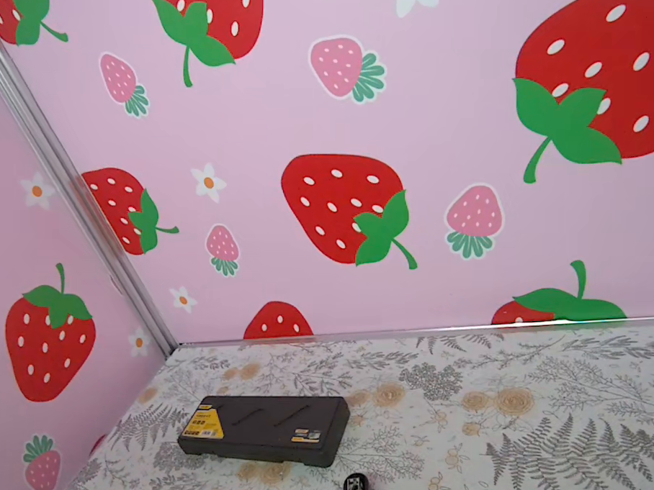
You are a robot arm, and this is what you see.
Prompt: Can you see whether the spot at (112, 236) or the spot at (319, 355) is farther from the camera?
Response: spot at (112, 236)

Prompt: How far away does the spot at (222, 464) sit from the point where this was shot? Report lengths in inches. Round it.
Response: 25

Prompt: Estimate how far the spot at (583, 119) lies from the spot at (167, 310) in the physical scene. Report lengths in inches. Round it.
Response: 30

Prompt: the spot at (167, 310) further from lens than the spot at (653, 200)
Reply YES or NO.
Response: YES

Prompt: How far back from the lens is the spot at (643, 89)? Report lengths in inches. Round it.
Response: 21

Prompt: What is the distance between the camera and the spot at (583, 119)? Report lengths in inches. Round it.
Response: 22

